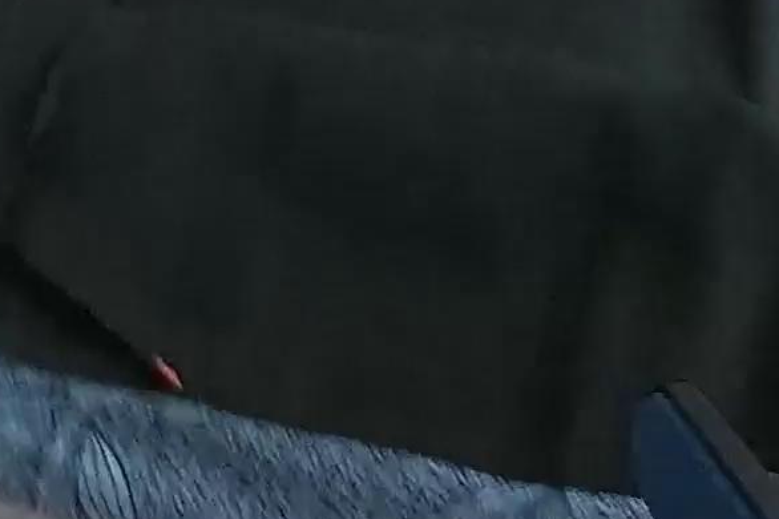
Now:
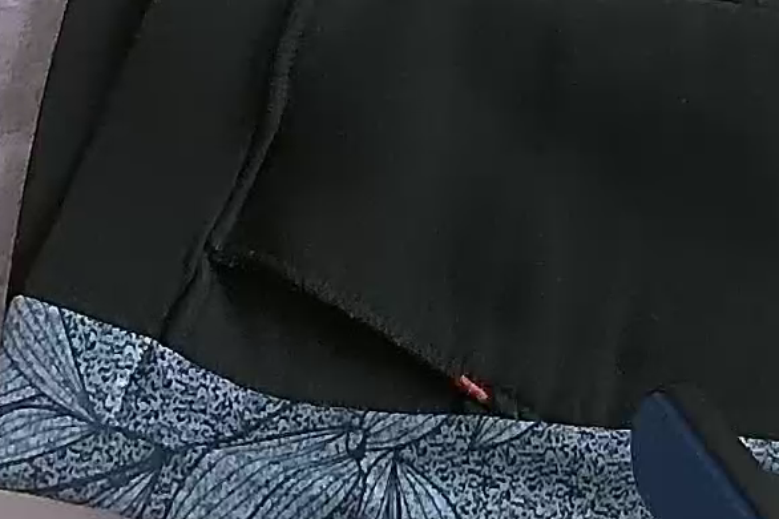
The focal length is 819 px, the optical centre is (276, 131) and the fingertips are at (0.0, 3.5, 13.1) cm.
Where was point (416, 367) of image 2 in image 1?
[121, 349]
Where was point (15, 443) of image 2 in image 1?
out of view
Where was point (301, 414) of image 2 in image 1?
[18, 374]
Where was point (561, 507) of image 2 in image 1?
[227, 493]
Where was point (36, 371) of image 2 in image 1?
out of view
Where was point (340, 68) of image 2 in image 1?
[103, 94]
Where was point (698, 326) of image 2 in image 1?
[396, 347]
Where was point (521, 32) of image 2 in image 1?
[261, 68]
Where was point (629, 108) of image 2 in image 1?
[353, 139]
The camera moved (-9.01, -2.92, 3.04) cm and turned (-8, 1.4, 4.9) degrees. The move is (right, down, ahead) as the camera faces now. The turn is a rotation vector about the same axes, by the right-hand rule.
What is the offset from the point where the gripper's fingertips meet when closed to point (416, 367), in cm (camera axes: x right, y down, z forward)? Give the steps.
In image 1: (121, 349)
Lens distortion: small
Without the rotation = (121, 349) rotated by (8, -1.4, -4.9) degrees = (119, 244)
Parallax in x = 119 - 416 = -297 px
Pixels from centre = 119 - 276 = -157 px
Depth = (focal length * move right - pixels from centre * move ahead) / parallax = (819 * (-9.01) - (-157) * 3.04) / (-297) = (-7379.19 - (-477.28)) / (-297) = -6901.91 / (-297) = 23.2 cm
Right of the camera ≈ 4.1 cm
Down from the camera ≈ 6.9 cm
From the fingertips = (right, down, depth) - fingertips = (4.1, 6.9, 23.2) - (0.0, 3.5, 13.1) = (4.1, 3.4, 10.1) cm
If I closed now, would that point be between the fingertips? no
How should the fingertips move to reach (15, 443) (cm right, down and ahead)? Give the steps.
In image 1: out of view, so can't triangulate
Estimated depth ≈ 21.5 cm
Right of the camera ≈ -7.5 cm
Down from the camera ≈ 9.0 cm
From the fingertips = (right, down, depth) - fingertips = (-7.5, 9.0, 21.5) - (0.0, 3.5, 13.1) = (-7.5, 5.5, 8.4) cm
If I closed now, would that point be between the fingertips? no
